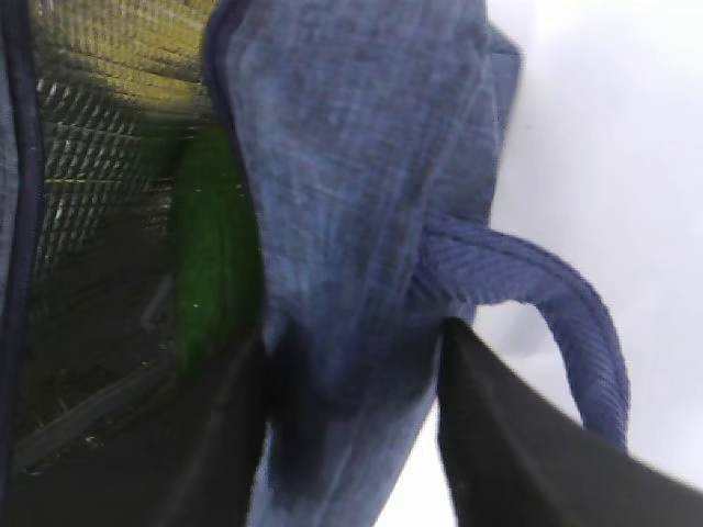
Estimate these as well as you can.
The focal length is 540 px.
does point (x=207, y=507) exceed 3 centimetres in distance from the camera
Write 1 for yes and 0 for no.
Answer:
1
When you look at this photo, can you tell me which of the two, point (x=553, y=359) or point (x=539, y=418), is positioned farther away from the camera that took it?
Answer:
point (x=553, y=359)
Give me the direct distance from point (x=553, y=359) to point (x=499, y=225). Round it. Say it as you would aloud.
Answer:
seven centimetres
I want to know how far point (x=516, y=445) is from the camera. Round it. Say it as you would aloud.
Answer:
seven centimetres
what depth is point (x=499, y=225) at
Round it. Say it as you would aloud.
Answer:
twenty-eight centimetres
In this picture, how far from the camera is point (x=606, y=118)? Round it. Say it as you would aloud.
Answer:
twenty-six centimetres
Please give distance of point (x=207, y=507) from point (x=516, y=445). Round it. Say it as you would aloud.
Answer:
four centimetres
